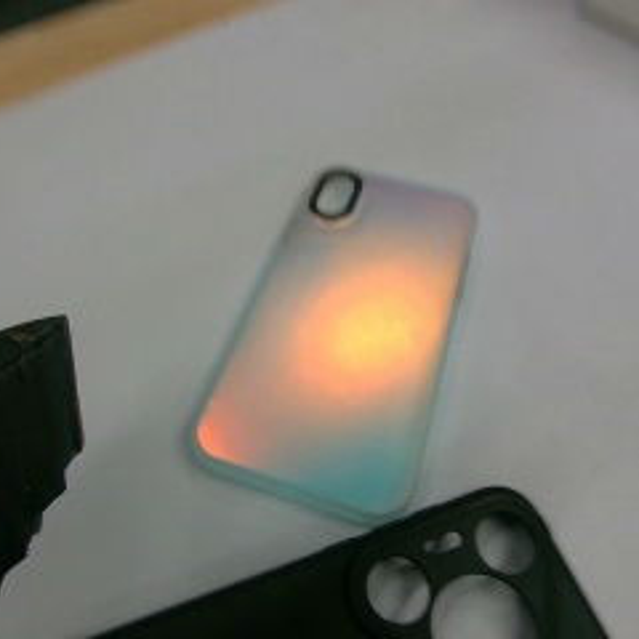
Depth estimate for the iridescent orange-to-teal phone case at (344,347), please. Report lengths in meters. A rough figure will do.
Approximately 0.22 m
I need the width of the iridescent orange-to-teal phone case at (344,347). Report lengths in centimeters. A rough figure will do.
Approximately 8 cm
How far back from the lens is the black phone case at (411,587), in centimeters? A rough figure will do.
Approximately 16 cm
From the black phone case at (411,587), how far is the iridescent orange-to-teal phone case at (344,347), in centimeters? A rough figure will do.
Approximately 9 cm
